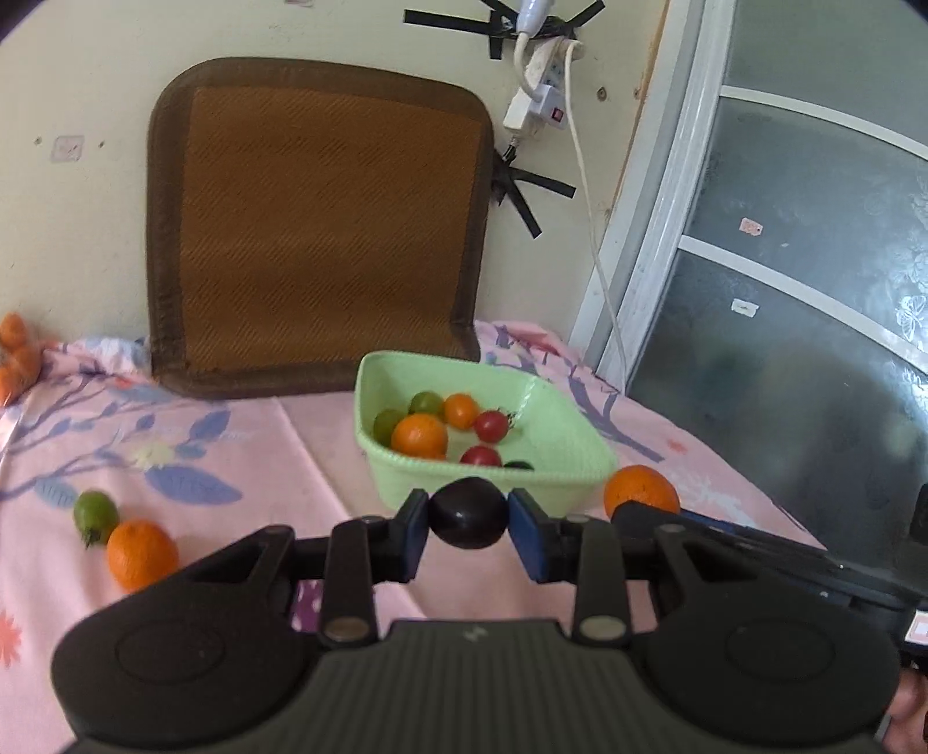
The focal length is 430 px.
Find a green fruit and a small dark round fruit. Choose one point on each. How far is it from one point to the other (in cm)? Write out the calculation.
Green fruit: pixel (388, 417), depth ≈ 30.8 cm
Small dark round fruit: pixel (468, 514), depth ≈ 14.0 cm
Offset across the image ≈ 6.5 cm
Depth offset = 30.8 − 14.0 = 16.8 cm
Straight-line distance = √(offset across the image² + depth offset²) = √(6.5² + 16.8²) = 18.0 cm
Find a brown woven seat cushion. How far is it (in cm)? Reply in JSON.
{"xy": [317, 200], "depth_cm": 37.4}
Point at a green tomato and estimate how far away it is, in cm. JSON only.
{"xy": [427, 401], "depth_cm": 35.6}
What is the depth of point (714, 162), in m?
0.511
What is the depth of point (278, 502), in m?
0.233
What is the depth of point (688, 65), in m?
0.500
